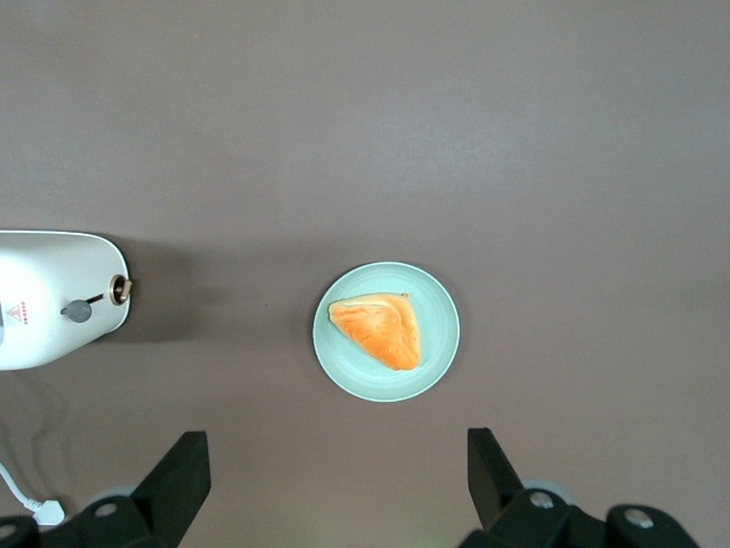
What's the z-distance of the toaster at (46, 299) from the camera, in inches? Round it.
17 inches

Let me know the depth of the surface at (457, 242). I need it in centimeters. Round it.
60 centimeters

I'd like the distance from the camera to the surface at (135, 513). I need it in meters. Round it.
0.09 meters

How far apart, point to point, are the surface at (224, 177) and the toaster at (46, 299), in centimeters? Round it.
25 centimeters

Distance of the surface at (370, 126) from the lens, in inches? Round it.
23 inches

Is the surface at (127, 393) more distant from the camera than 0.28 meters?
yes

